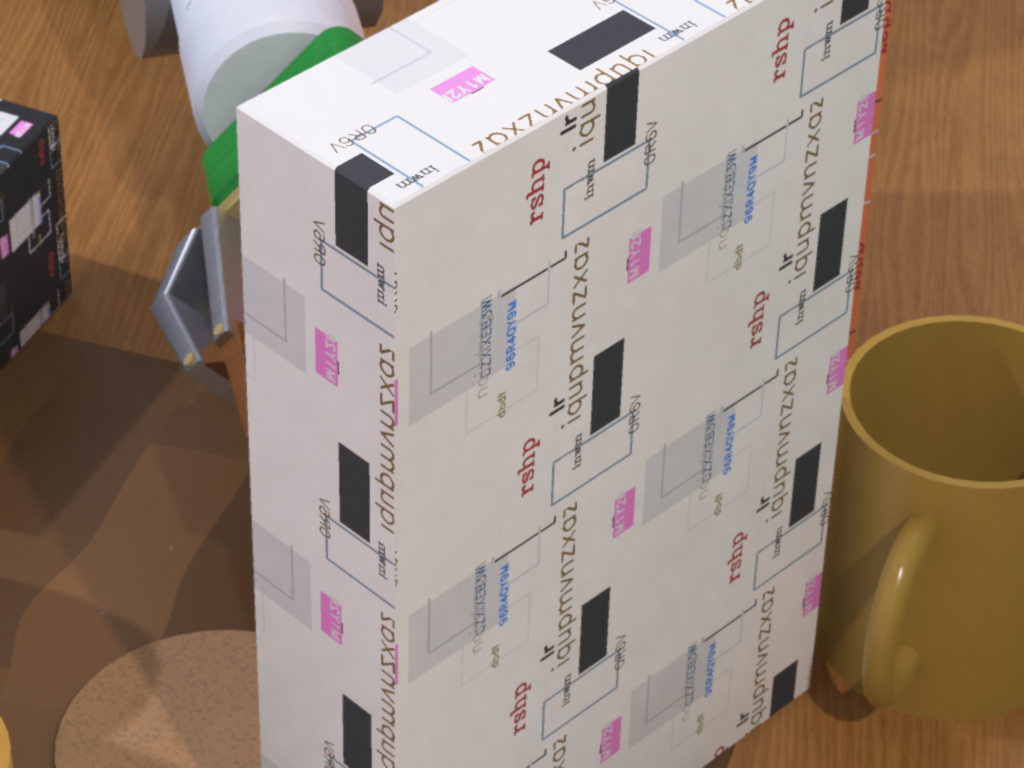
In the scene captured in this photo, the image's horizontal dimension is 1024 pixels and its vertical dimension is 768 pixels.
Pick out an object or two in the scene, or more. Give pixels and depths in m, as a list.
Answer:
- mug (927, 526): 1.014 m

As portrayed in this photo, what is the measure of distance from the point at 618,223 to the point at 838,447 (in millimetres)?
203

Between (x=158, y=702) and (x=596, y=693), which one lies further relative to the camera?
(x=158, y=702)

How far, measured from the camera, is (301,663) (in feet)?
3.047

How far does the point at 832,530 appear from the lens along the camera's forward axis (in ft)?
3.489

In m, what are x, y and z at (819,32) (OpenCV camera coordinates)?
(0.083, -0.094, 0.893)

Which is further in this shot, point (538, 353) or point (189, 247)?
point (189, 247)

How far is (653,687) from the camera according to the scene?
100.3 centimetres

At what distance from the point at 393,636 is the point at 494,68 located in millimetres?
156

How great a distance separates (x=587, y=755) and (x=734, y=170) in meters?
0.198

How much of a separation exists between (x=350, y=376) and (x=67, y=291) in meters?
0.405

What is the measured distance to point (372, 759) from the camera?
3.031 ft

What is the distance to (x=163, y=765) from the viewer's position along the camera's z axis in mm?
1043

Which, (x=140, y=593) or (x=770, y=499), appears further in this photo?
(x=140, y=593)

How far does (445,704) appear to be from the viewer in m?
0.920

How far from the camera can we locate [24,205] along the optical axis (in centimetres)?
117.5

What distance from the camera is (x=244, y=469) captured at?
115.7 cm

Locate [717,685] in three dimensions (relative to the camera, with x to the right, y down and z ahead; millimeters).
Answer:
(64, 94, 1032)
